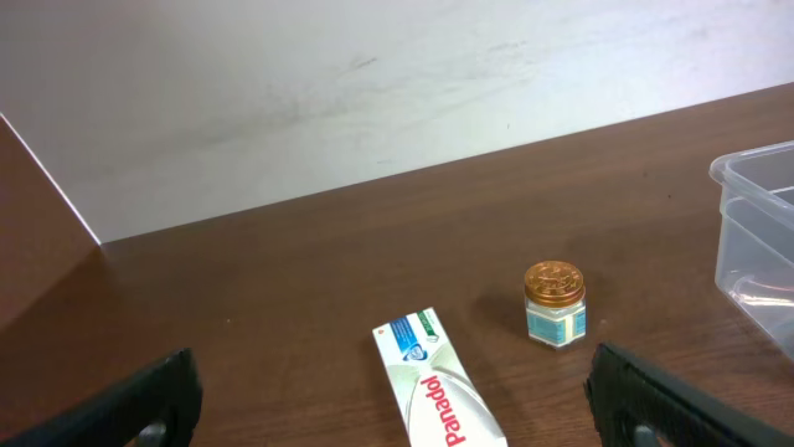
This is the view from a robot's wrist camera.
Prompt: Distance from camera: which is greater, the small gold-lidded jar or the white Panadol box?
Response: The small gold-lidded jar

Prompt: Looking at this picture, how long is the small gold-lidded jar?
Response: ~6.1 centimetres

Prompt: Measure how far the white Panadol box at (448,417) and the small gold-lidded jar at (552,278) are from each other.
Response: ~11.6 centimetres

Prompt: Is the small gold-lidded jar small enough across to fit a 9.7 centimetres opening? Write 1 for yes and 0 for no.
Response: 1

